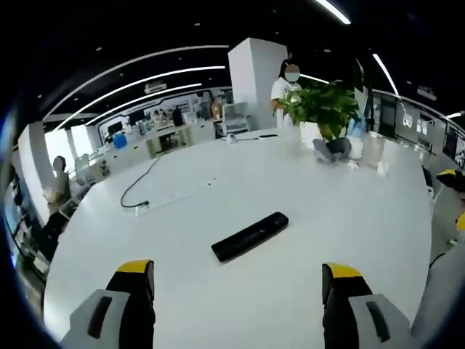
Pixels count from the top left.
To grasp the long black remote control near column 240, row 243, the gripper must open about 3.6 cm.
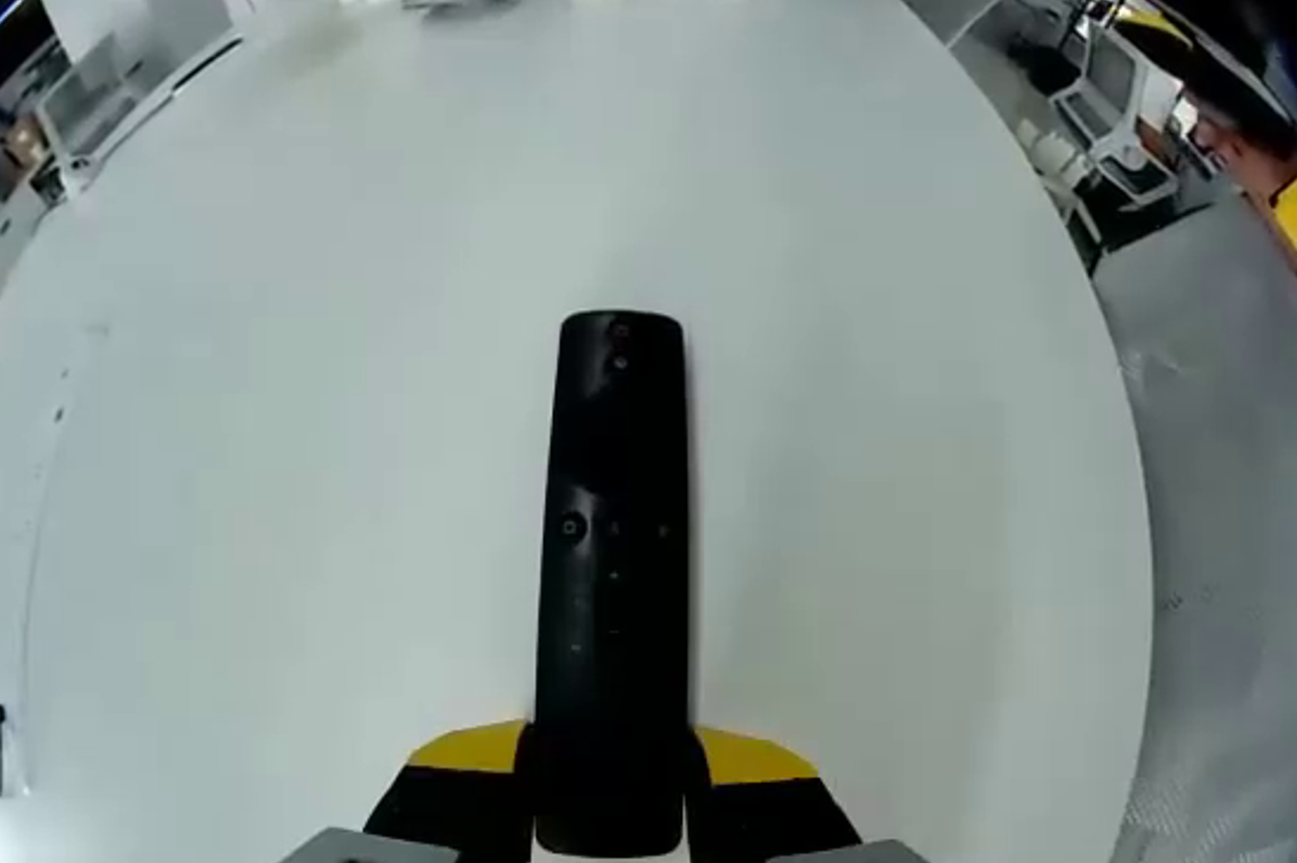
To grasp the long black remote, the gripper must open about 3.4 cm.
